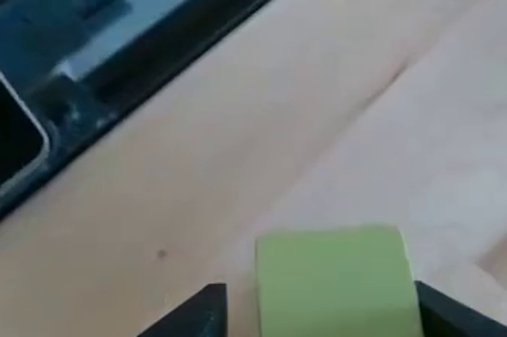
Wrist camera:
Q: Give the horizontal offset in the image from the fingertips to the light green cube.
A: right 0.2 centimeters
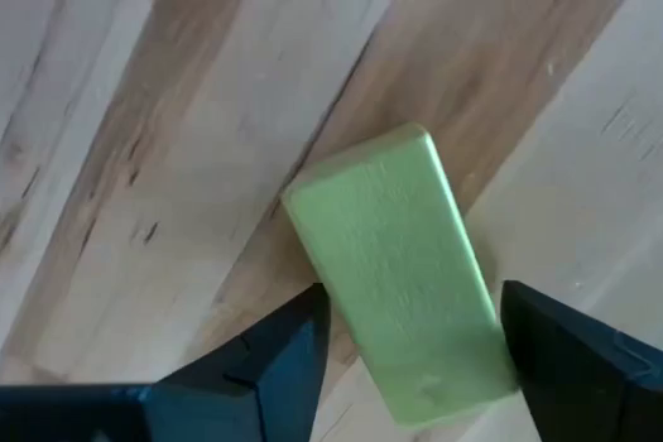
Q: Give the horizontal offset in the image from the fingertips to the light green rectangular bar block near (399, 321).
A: left 0.7 centimeters
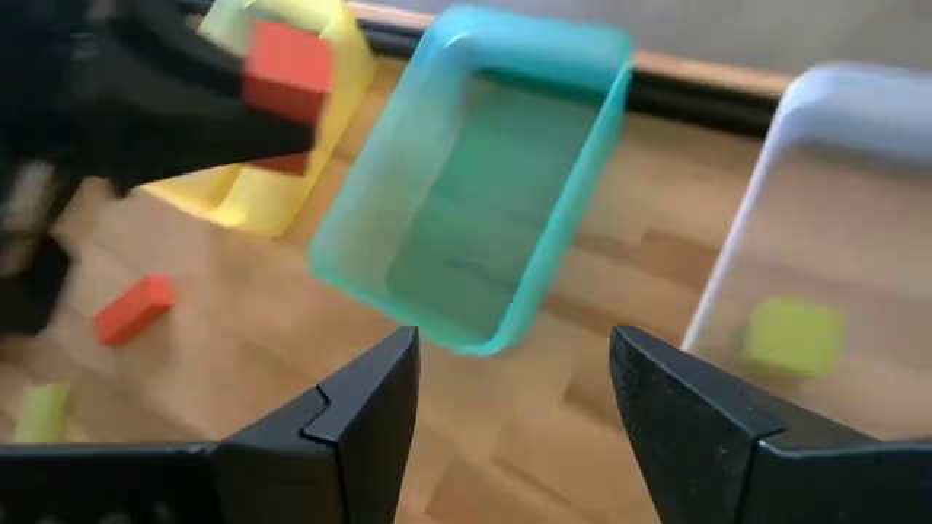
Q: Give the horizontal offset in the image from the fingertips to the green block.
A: right 13.3 centimeters
